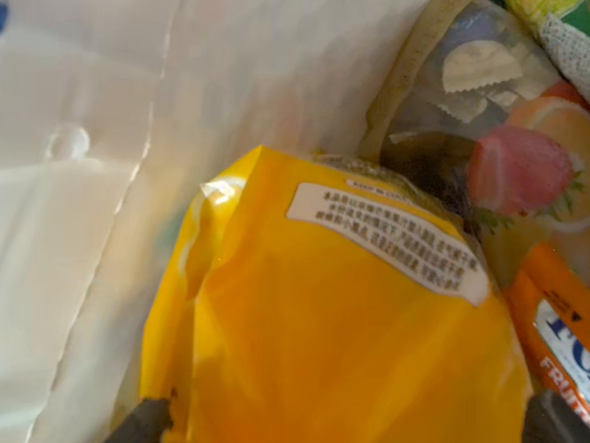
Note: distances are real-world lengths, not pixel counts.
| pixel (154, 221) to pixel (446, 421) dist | 8 cm |
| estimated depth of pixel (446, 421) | 11 cm |
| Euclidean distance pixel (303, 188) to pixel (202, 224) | 3 cm |
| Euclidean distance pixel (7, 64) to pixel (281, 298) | 7 cm |
